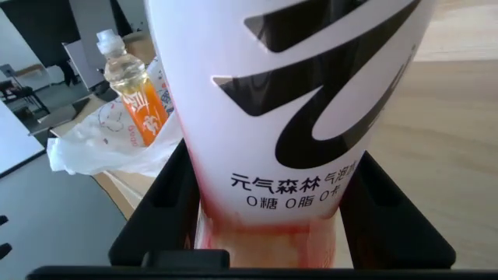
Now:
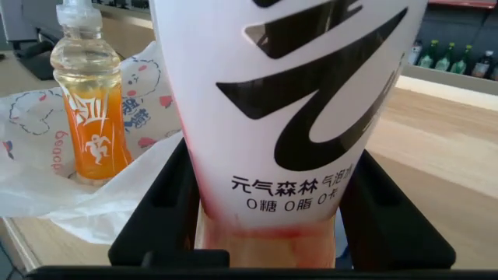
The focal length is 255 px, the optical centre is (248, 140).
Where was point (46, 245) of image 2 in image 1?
[139, 186]
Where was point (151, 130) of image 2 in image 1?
hidden
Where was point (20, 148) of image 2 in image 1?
[112, 141]
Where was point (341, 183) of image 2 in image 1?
on the gripper
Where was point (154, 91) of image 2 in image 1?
hidden
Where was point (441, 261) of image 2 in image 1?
on the gripper
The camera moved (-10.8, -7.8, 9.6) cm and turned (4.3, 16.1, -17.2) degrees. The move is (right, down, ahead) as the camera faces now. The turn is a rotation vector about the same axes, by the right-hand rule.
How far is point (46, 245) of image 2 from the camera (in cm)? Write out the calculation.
Match in image 1: (139, 186)
Lens distortion: small
With the camera's turn undone = (139, 186) rotated by (-4.3, -16.1, 17.2) degrees = (24, 163)
Parallax in y = 163 - 245 = -82 px
Pixels from centre = 163 - 140 = 23 px
Depth = (focal length * move down - pixels from centre * move ahead) / parallax = (255 * (-7.8) - 23 * 9.6) / (-82) = (-1989 - 220.8) / (-82) = -2209.8 / (-82) = 26.9 cm
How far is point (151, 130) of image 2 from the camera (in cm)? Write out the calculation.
Match in image 1: hidden, so can't triangulate
Estimated depth: about 47.6 cm
